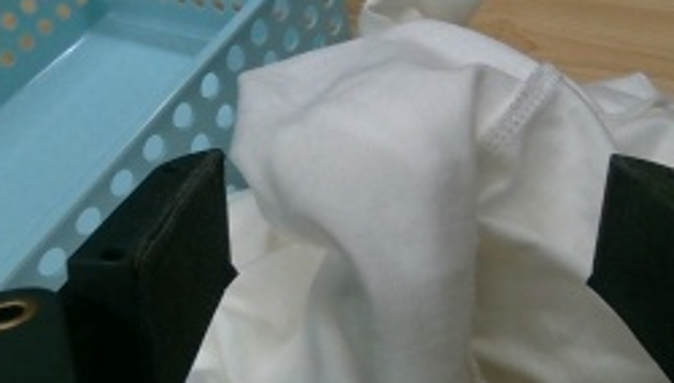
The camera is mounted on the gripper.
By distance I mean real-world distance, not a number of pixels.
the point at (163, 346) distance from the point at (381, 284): 4.6 cm
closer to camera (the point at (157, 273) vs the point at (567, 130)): the point at (157, 273)
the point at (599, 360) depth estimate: 13.4 cm
